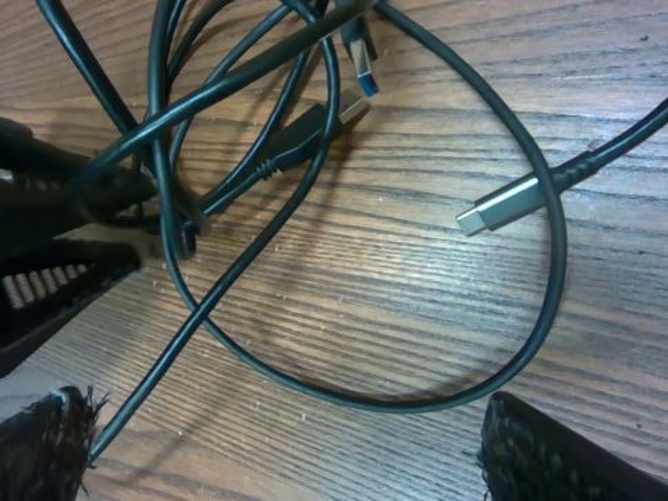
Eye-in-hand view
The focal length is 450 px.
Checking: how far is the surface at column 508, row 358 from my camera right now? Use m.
about 0.154m
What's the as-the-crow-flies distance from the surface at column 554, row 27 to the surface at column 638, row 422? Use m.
about 0.124m
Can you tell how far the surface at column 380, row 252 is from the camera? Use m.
about 0.172m
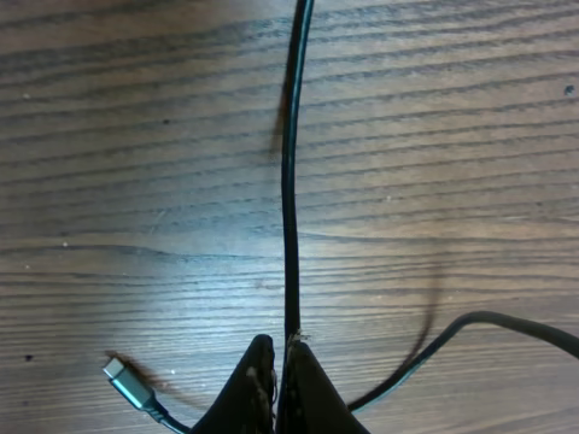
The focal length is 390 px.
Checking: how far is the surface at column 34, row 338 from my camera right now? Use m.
about 0.177m
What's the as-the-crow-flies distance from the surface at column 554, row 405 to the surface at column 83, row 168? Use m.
about 0.336m
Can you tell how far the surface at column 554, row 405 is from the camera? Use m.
about 0.279m
